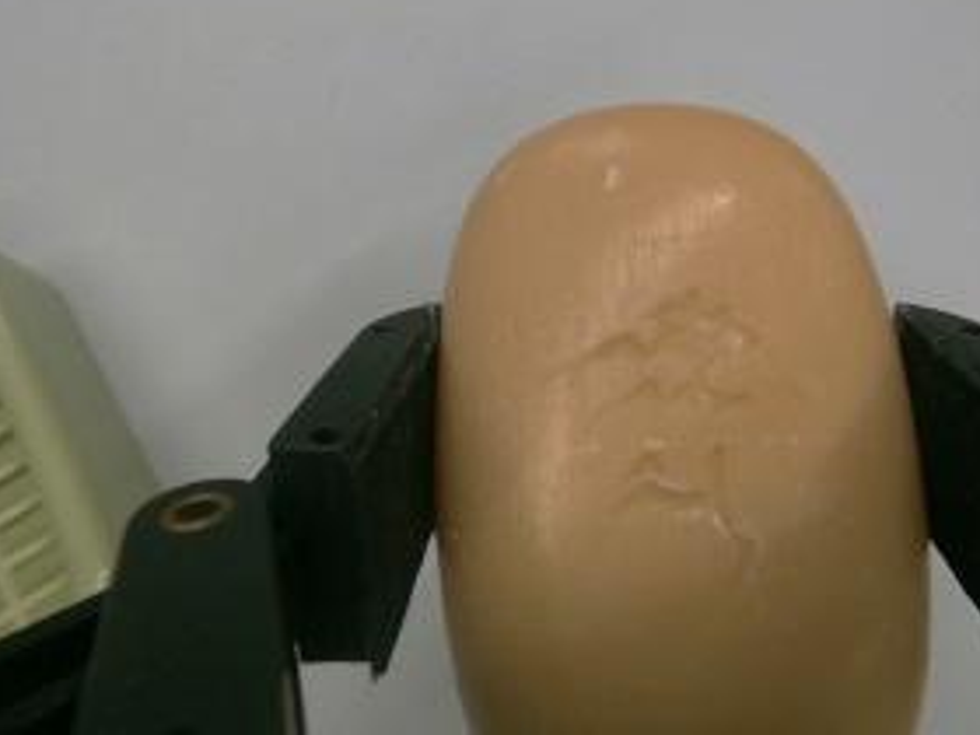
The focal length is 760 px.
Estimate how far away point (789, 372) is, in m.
0.08
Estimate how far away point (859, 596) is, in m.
0.08
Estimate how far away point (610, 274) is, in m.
0.08
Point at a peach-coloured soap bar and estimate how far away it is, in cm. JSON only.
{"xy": [684, 540], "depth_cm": 7.3}
